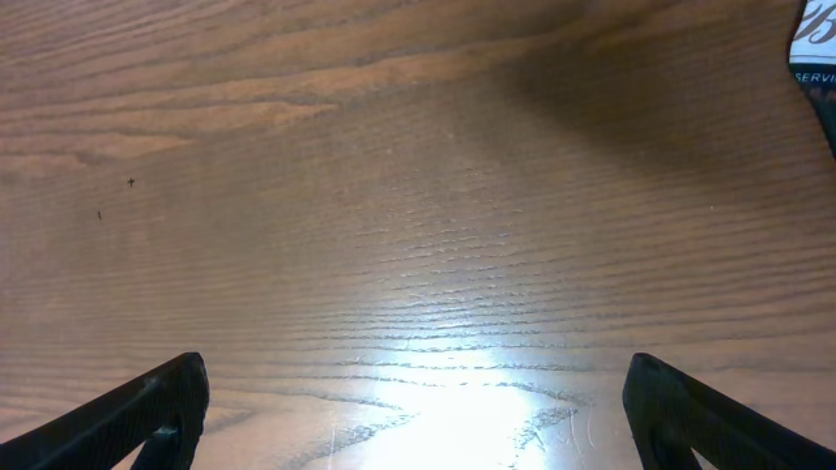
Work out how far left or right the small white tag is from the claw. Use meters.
0.17 metres to the right
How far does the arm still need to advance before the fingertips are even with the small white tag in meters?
0.13 metres
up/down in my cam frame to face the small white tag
up
